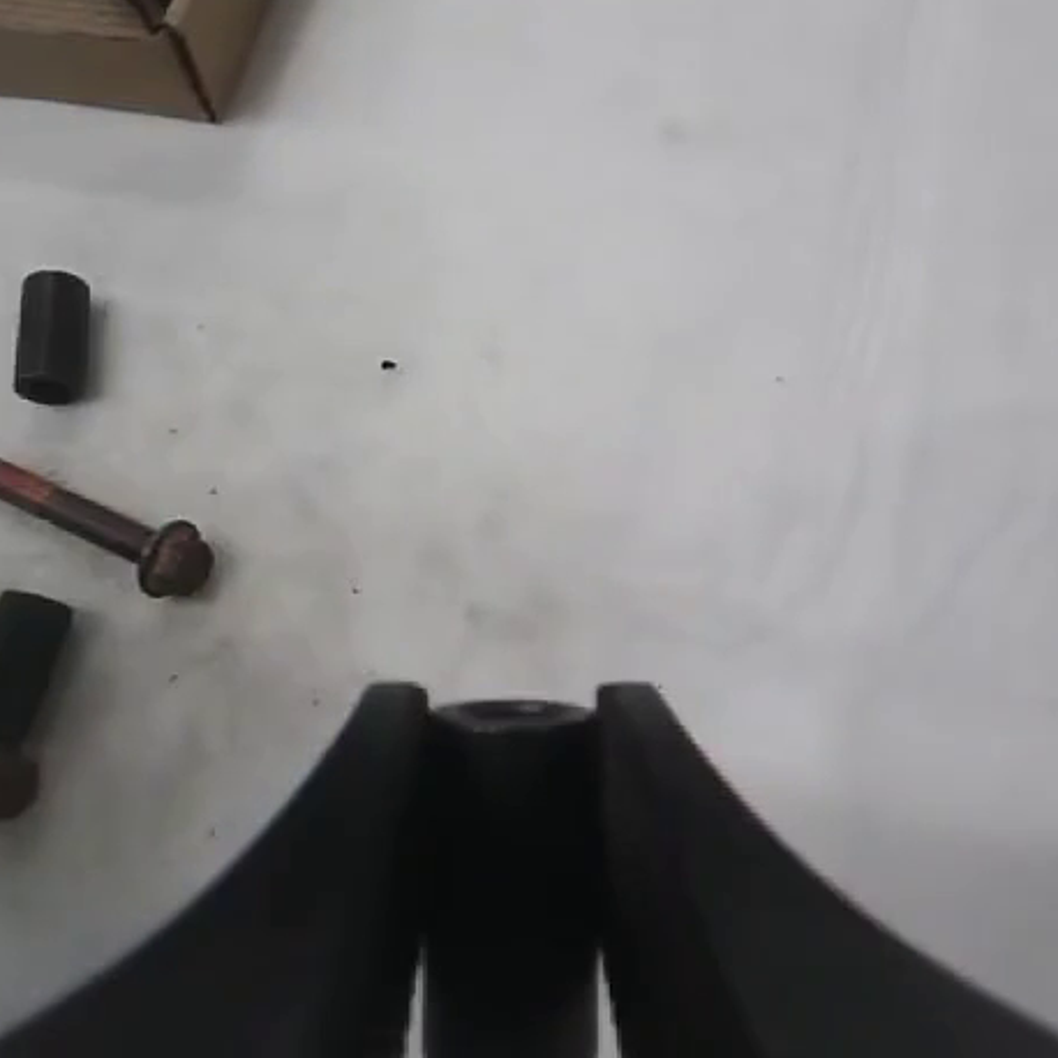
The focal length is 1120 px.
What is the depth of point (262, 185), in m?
0.34
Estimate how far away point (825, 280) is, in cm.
30.6
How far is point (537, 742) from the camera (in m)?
0.10
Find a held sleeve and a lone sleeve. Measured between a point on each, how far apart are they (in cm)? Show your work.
Held sleeve: pixel (511, 853), depth ≈ 10.2 cm
Lone sleeve: pixel (51, 333), depth ≈ 31.2 cm
Difference across the image ≈ 14.4 cm
Depth difference = 31.2 - 10.2 = 21.0 cm
Distance = √(difference across the image² + depth difference²) = √(14.4² + 21.0²) = 25.5 cm
